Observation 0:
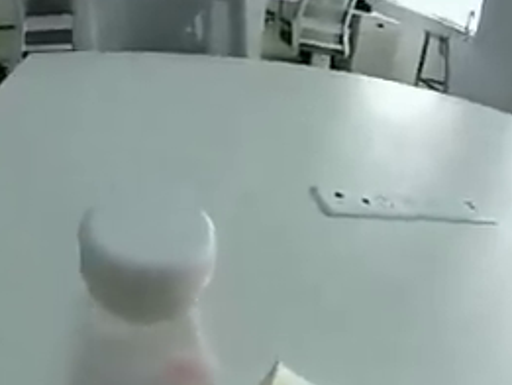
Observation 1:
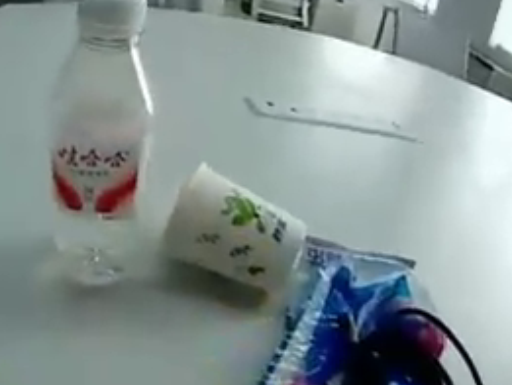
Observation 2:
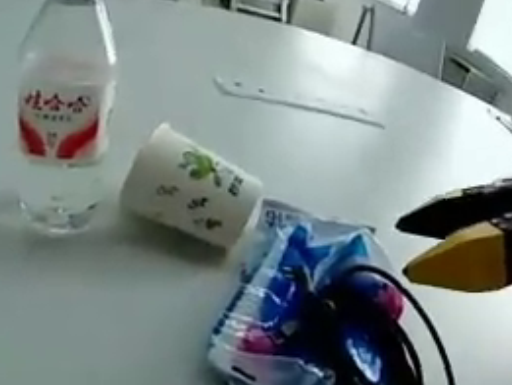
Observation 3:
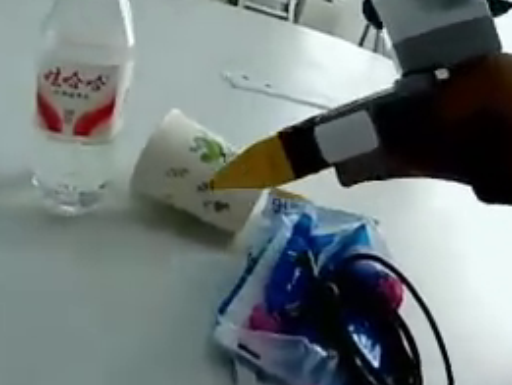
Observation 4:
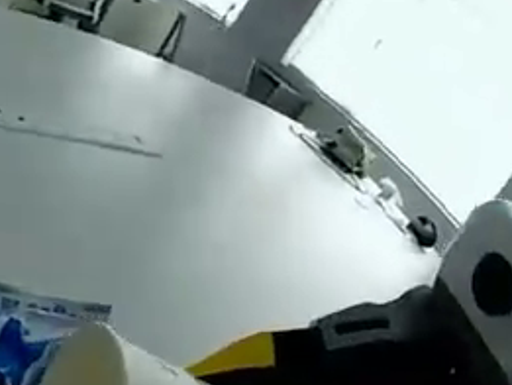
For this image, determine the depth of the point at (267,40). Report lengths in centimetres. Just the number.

302.2

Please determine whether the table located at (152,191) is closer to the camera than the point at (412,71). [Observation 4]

Yes.

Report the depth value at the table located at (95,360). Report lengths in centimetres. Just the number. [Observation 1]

20.2

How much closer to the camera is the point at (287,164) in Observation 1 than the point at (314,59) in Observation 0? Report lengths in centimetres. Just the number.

270.9

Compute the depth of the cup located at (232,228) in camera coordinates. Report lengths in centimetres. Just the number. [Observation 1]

25.0

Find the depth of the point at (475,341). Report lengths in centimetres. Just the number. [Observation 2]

31.7

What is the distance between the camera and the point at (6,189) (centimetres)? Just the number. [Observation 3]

24.8

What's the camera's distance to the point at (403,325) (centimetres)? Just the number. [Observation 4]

18.0

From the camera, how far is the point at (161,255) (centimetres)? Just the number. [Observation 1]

28.2

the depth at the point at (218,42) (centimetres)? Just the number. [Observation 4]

167.3

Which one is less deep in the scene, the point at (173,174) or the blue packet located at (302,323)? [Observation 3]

blue packet located at (302,323)

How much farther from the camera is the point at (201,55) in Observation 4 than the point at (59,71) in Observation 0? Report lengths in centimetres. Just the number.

92.3

